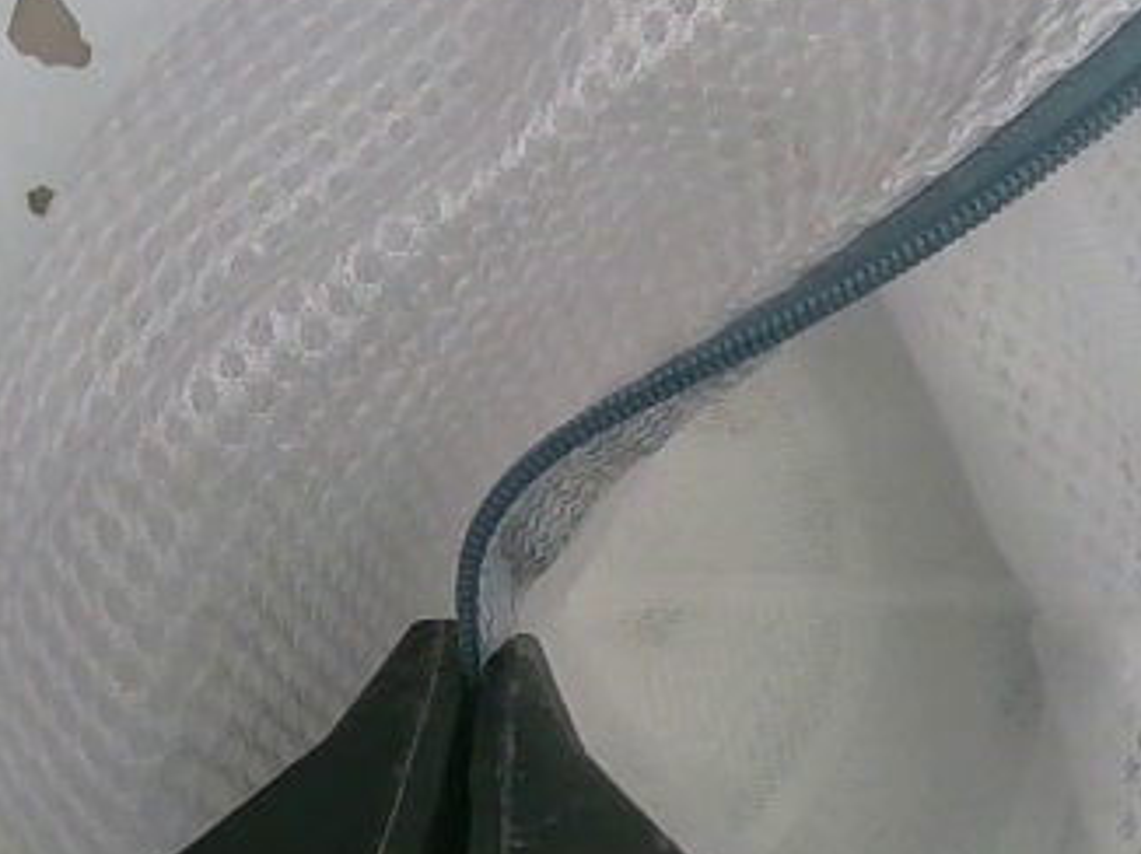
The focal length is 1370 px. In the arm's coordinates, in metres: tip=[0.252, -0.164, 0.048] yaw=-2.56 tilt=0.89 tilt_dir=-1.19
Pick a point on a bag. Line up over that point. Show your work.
Bag: pixel (687, 250)
Where the gripper would land: (421, 624)
Error right in the picture: about 0.024 m
Error up in the picture: about 0.045 m
Picture right, in the arm's axes = (cos(yaw), sin(yaw)) = (cos(-2.56), sin(-2.56)) = (-0.836, -0.549)
Picture up, in the arm's axes = (-sin(yaw), cos(yaw)) = (0.549, -0.836)
Move = error right * picture right + error up * picture up = 0.024 * (-0.836, -0.549) + 0.045 * (0.549, -0.836) = (0.005, -0.051) m
Target = tip + move = (0.252, -0.164) + (0.005, -0.051) = (0.257, -0.215) m
Distance to move = sqrt(0.005^2 + (-0.051)^2) = 0.051 m
Already lined up (within 0.02 m)? 0.051 >= 0.02, so no
